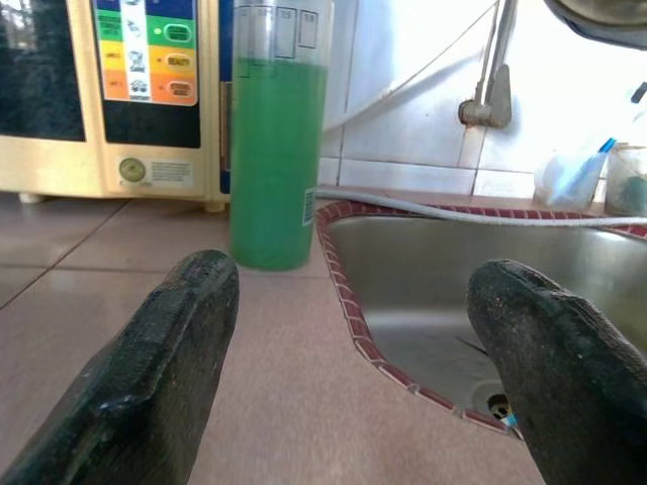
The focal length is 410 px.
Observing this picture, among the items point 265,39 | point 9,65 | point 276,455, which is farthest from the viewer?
point 9,65

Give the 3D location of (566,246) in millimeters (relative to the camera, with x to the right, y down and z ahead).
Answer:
(305, 7, 515)

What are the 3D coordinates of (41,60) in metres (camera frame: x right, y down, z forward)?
(-0.204, -0.129, 0.292)

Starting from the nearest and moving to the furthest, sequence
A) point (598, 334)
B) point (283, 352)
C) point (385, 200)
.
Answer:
1. point (598, 334)
2. point (283, 352)
3. point (385, 200)

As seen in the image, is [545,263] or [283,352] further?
[545,263]

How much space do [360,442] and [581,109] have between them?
22.81 inches

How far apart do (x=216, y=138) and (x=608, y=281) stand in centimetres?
49.9

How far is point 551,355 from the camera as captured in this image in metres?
0.071

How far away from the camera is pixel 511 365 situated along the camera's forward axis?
8.4 centimetres

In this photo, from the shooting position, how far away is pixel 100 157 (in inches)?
12.61

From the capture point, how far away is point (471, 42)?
1.631 ft

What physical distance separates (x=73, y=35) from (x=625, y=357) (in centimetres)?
35.7

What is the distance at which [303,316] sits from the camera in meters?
0.235

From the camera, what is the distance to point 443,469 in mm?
147

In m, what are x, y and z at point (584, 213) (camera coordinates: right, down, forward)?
(0.341, -0.035, 0.535)

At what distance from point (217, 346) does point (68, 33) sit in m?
0.306

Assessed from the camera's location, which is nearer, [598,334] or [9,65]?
[598,334]

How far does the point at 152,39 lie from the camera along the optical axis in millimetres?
294

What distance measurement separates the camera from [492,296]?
9.2 cm

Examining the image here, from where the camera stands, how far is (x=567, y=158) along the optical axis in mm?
512

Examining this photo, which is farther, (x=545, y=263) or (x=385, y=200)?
(x=545, y=263)

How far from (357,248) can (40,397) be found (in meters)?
0.339

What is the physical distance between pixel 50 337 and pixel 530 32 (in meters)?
0.581
